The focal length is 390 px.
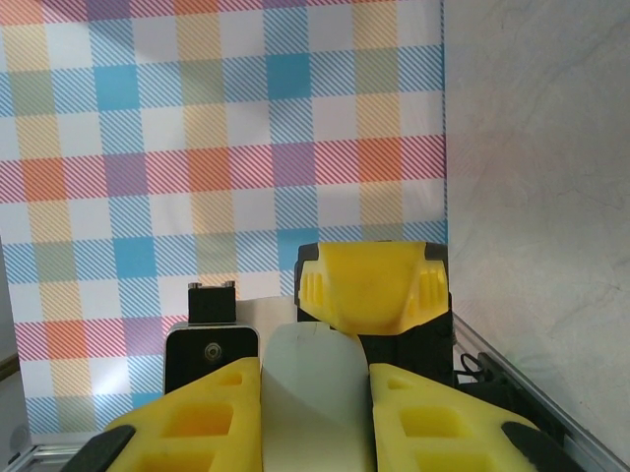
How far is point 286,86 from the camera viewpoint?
774 mm

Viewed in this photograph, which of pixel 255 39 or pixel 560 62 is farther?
pixel 255 39

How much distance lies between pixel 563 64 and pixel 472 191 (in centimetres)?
26.2

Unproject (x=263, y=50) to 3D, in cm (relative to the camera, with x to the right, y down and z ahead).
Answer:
(-9.4, -37.3, 76.7)

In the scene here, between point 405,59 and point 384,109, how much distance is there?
0.345 feet

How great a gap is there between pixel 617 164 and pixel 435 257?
0.293 m

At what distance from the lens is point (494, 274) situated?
555 mm

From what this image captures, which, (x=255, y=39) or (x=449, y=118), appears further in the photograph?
(x=255, y=39)

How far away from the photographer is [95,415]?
865 millimetres

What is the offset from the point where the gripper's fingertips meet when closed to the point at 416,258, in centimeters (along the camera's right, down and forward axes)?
(3.1, -2.9, 2.3)

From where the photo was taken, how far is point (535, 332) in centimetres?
45.3

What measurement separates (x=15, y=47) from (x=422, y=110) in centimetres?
83.4

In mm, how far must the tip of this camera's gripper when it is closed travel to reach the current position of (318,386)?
12

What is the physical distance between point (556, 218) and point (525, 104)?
5.65 inches

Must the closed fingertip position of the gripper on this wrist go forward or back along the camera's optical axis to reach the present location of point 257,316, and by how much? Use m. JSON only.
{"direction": "forward", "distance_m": 0.098}

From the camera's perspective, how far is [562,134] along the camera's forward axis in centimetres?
38.4

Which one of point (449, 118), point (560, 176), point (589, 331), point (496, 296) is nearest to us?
point (589, 331)

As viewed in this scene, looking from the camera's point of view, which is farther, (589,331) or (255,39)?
(255,39)

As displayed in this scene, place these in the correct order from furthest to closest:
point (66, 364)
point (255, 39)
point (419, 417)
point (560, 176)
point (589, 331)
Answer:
point (66, 364), point (255, 39), point (560, 176), point (589, 331), point (419, 417)

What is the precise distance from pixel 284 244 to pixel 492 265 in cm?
40.6

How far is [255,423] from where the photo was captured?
7.3 cm

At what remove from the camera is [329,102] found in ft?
2.545

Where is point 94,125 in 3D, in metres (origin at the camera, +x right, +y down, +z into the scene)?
(-0.444, -0.231, 0.791)

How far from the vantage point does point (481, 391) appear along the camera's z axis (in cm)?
52.1

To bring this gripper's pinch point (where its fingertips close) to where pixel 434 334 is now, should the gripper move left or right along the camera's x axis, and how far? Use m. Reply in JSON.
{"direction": "right", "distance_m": 0.057}

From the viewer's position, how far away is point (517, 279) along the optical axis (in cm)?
49.1

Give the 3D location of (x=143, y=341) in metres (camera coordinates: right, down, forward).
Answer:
(-0.366, 0.229, 0.842)
